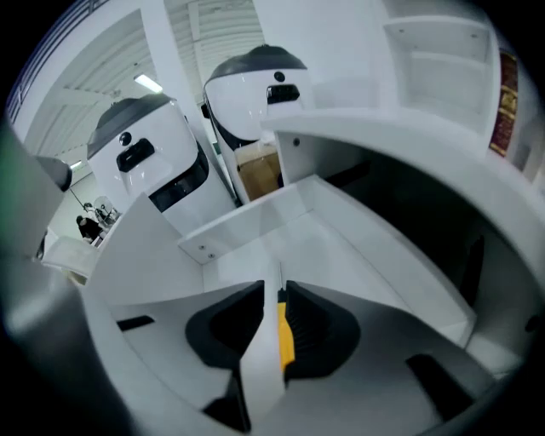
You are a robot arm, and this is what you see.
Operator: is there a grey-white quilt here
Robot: Nope.
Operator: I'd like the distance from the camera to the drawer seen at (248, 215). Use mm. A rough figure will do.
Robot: 233 mm.
